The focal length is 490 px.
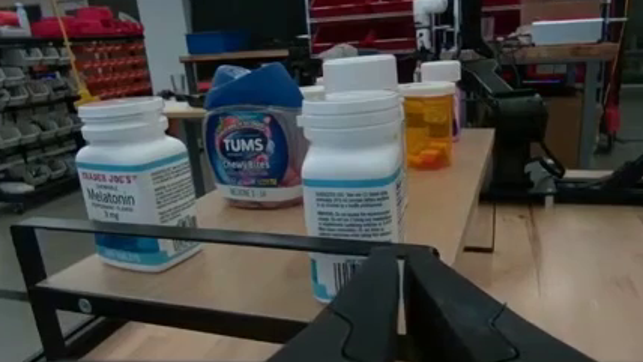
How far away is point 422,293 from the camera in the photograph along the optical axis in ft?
0.281

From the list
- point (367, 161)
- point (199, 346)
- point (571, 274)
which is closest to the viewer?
point (367, 161)

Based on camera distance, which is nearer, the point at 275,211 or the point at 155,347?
the point at 275,211

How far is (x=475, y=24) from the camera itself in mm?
956

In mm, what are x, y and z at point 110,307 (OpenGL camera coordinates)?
(-97, -59, -233)

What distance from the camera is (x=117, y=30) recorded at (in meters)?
4.216

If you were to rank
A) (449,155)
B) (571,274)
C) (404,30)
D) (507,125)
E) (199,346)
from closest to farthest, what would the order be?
(449,155) < (199,346) < (571,274) < (507,125) < (404,30)

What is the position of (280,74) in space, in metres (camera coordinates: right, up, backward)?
(-0.025, 0.067, -0.312)

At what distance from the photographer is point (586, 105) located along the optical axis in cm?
242.3

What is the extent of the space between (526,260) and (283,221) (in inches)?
13.93

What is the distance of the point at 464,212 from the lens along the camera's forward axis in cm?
28.6

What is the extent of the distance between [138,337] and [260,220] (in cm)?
23.3

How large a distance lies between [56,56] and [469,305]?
4.358m

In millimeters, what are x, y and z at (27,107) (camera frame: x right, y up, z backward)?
(-2114, 531, -3695)

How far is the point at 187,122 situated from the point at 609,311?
2.741 meters

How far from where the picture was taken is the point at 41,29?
3733mm

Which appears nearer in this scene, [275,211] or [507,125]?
[275,211]

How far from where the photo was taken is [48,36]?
3.752 m

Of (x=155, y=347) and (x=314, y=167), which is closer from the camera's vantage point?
(x=314, y=167)

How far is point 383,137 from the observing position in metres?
0.184

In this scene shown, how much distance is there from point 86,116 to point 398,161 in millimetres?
149

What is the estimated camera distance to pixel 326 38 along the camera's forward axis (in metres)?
4.230

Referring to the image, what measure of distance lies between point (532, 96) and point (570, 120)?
2.063 m
